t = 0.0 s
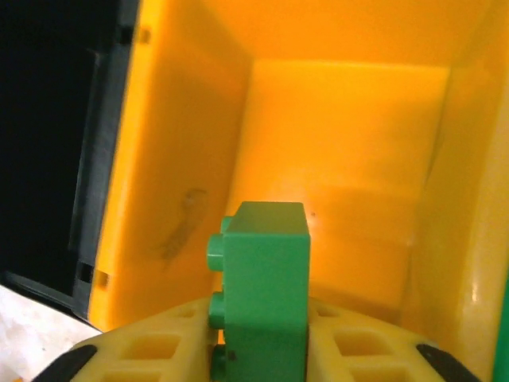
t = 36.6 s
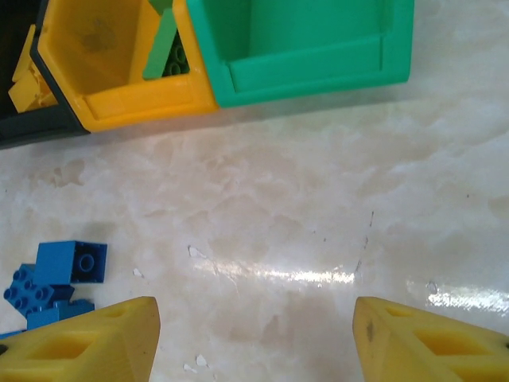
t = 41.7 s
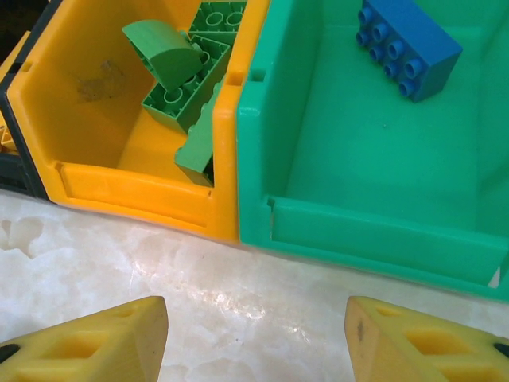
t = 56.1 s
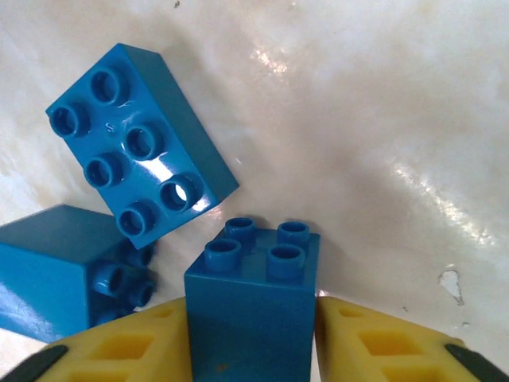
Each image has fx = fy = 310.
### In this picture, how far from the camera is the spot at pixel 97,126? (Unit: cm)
8.4

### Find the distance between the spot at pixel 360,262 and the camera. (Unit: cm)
9.7

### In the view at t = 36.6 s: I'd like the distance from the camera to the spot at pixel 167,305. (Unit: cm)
22.6

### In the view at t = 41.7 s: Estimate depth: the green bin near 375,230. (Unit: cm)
12.7

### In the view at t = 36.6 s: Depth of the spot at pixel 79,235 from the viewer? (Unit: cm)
27.2

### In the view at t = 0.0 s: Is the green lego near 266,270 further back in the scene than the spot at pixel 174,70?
No.

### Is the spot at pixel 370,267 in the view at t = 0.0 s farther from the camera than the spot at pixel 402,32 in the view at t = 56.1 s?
Yes.

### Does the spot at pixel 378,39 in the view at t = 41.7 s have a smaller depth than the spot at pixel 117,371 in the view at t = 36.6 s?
No.

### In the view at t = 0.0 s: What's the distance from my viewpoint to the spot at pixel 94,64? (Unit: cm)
21.9

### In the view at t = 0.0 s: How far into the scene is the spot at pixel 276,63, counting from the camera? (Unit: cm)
16.9

